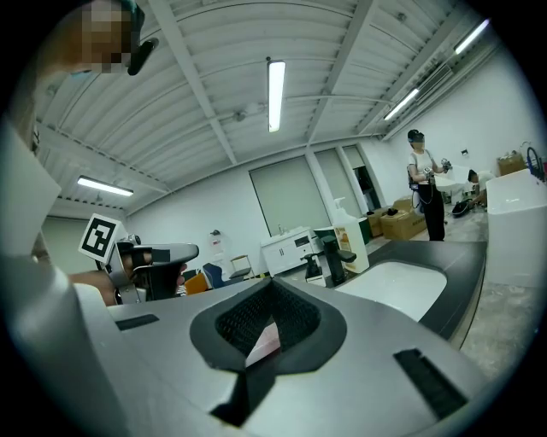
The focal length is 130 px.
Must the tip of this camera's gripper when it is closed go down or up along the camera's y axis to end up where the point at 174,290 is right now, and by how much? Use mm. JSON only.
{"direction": "down", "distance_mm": 71}

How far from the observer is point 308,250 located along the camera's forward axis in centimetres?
242.3

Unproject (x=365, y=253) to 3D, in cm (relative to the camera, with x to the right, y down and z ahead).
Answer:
(36.2, 14.3, 43.8)

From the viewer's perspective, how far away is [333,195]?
3162 millimetres

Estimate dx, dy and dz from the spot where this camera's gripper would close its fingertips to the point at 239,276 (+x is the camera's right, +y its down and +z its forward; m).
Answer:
(-0.578, 0.973, 1.980)

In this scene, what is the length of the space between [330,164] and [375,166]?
1.515 meters

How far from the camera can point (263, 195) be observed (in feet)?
10.220

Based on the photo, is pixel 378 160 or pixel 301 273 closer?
pixel 301 273

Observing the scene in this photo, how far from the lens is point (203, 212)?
2.889m

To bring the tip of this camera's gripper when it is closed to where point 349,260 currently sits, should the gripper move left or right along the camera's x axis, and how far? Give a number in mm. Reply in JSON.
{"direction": "right", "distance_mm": 245}

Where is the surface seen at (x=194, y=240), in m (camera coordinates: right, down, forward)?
(-1.903, 0.562, 2.808)

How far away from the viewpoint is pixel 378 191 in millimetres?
3211

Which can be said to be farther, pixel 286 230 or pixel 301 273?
pixel 286 230

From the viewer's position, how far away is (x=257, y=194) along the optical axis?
10.210 feet

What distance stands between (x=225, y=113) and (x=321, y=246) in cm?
312.9

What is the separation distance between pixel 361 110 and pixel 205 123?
11.297 ft

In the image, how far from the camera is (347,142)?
10.632ft

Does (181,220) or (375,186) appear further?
(375,186)

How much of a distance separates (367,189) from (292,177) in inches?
94.81

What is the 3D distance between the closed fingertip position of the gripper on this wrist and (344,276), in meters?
0.497

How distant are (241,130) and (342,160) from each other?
2.774 m

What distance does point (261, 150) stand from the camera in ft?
9.497

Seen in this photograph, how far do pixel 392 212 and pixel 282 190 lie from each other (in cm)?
248.9

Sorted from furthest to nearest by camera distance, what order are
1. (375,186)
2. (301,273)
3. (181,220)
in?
(375,186) → (181,220) → (301,273)

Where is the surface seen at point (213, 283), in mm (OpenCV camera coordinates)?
(-854, 949, 1617)

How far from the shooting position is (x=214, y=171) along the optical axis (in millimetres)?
2810

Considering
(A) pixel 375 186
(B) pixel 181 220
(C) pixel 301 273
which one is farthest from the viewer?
(A) pixel 375 186
